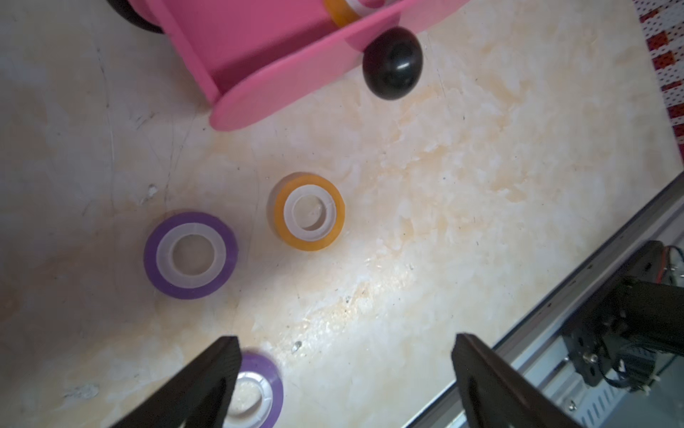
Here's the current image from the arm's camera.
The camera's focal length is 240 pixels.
Q: If the picture were rotated 270 degrees clockwise, would the black knob appear below or above the purple tape roll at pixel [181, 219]?
A: above
Q: With the camera's leftward direction counted as positive, is the sideways correction the gripper needs to line up with the purple tape roll negative or positive?
A: positive
